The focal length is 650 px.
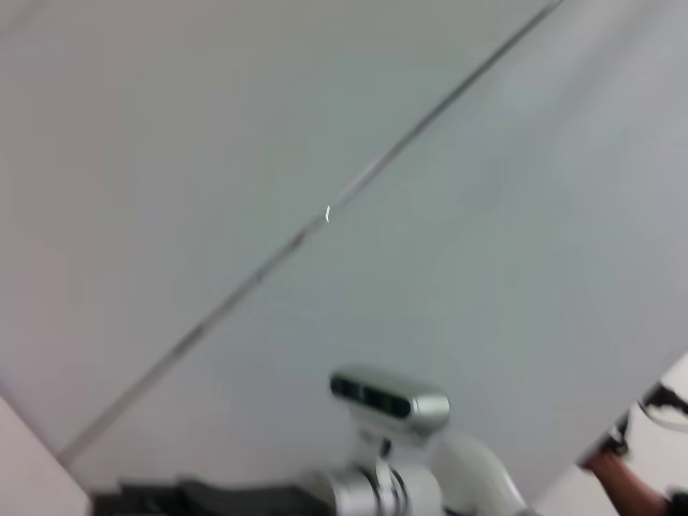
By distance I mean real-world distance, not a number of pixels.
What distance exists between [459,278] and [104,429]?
40.4cm

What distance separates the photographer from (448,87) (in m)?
0.696

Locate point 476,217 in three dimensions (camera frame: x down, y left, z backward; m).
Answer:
(-0.046, -0.148, -0.696)

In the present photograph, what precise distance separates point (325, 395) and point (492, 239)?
242 mm

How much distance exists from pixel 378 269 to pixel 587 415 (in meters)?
0.267

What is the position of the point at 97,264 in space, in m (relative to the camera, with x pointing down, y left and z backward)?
(0.004, 0.252, -0.693)

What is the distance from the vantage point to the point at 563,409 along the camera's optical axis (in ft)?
2.279

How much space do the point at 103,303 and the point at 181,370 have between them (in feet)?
0.352

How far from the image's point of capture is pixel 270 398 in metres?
0.692

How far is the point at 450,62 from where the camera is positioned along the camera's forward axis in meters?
0.696

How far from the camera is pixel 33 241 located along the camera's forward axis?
0.693m

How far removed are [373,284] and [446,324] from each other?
0.088 meters

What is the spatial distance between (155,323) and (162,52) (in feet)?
0.936

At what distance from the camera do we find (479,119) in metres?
0.696

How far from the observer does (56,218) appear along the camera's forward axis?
693 mm

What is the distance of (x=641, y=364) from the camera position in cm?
69.6

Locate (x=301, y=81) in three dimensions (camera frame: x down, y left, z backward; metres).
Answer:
(-0.191, 0.037, -0.694)

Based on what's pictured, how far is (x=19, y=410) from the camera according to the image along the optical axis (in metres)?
0.688
